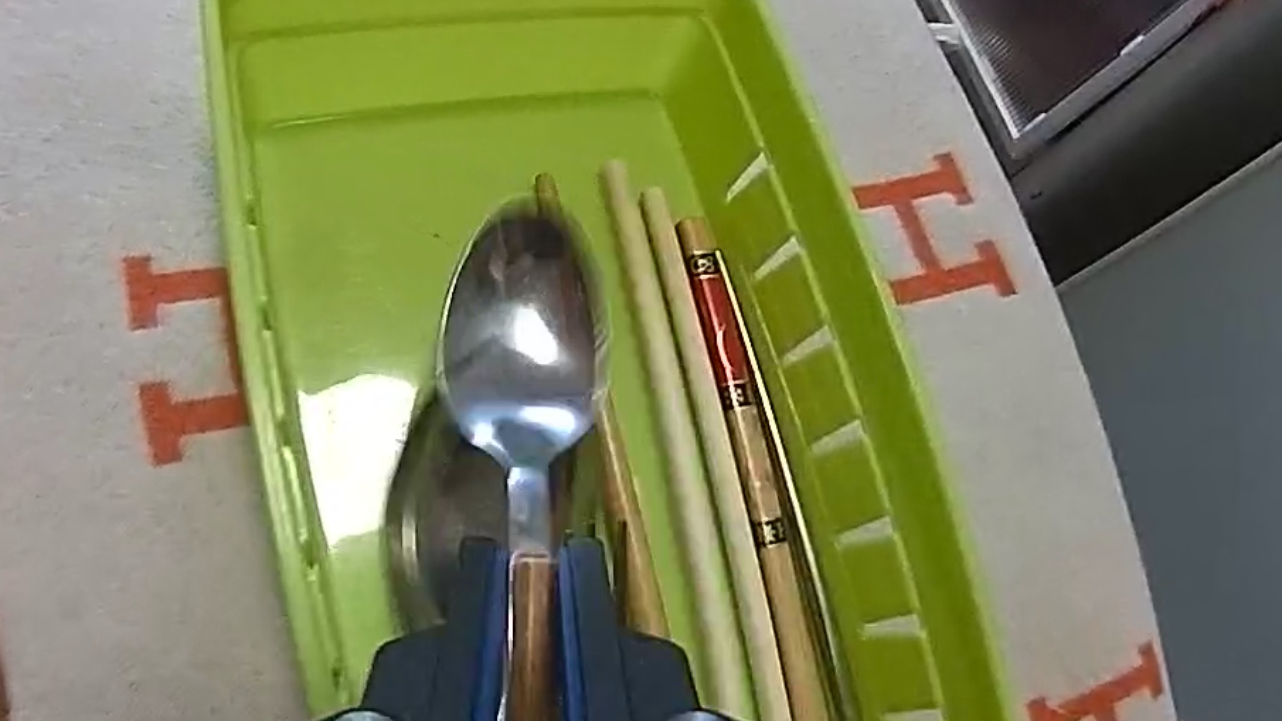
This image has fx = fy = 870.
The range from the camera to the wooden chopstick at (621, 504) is 16.5 centimetres.
